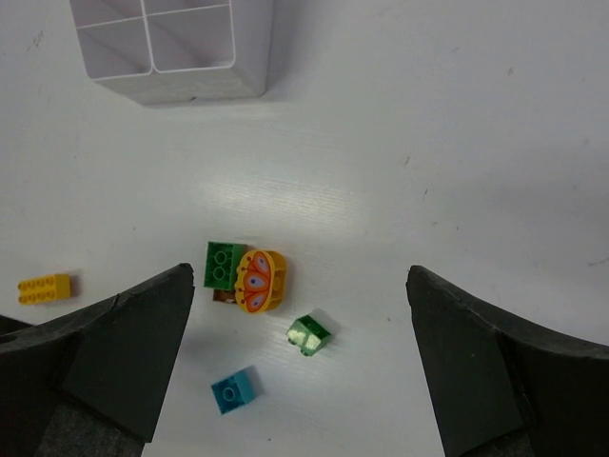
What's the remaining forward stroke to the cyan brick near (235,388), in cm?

3.3 cm

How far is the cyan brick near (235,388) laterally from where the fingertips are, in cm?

7.2 cm to the left

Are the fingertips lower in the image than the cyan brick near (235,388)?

no

